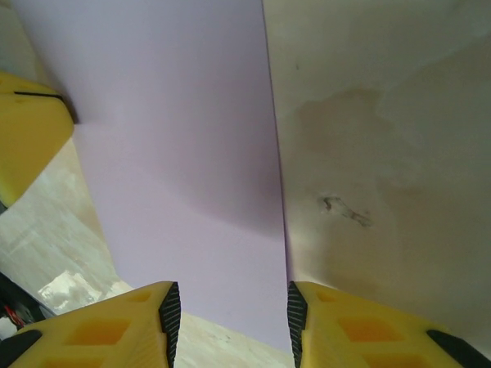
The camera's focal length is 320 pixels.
Prompt: I need the approach-axis distance from the fingertips to the thin lilac paper sheet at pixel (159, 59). Report lengths in centimetres. Answer in a sentence.
Response: Looking down the gripper's axis, the fingertips are behind the thin lilac paper sheet by 2.9 centimetres.

Prompt: Figure out whether the thin lilac paper sheet lies left or right of the hand. Answer in a sentence.
Response: In the photo, the thin lilac paper sheet is found to the left of the gripper.

